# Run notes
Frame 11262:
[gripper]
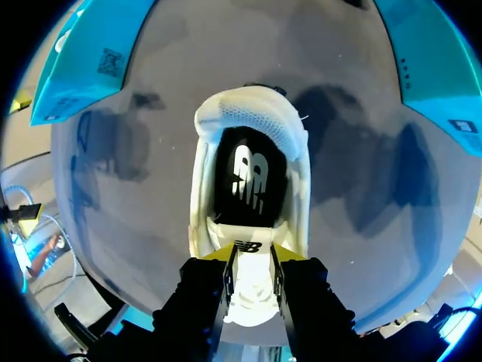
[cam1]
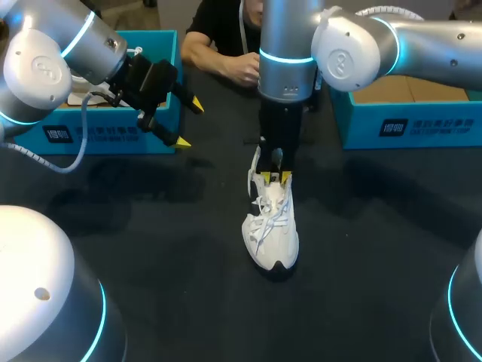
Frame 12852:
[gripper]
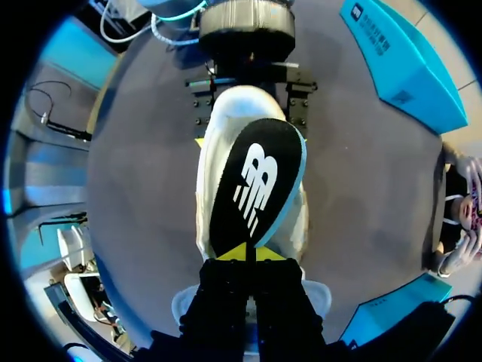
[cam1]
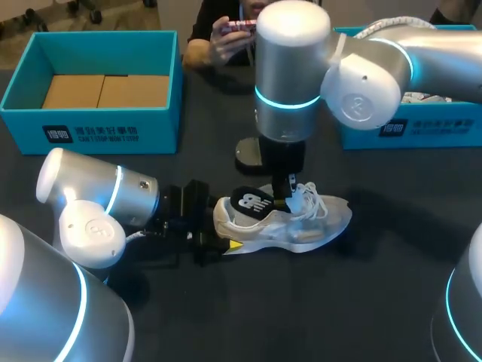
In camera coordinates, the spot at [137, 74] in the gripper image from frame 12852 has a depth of 22 centimetres.
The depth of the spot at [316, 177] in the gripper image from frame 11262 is 17 centimetres.
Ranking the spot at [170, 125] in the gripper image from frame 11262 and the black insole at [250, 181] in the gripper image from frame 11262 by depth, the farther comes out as the spot at [170, 125] in the gripper image from frame 11262.
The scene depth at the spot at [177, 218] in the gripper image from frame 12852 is 21 centimetres.
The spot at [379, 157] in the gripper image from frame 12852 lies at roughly 20 centimetres from the camera.
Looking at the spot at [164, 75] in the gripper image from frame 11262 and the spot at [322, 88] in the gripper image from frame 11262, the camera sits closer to the spot at [322, 88] in the gripper image from frame 11262.
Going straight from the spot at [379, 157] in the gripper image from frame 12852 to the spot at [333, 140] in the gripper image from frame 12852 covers 10 centimetres.
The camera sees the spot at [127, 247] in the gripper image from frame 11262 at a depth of 26 centimetres.
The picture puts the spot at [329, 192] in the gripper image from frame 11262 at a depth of 17 centimetres.
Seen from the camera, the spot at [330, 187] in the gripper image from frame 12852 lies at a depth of 20 centimetres.
